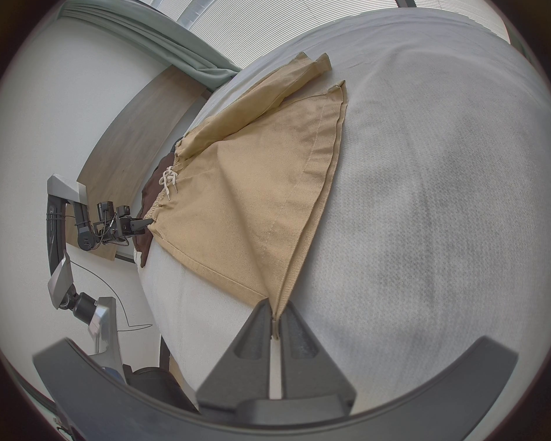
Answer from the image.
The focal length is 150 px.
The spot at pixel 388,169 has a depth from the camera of 7.9 centimetres.
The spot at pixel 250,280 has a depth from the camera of 11.0 centimetres.
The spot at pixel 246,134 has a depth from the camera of 19.9 centimetres.
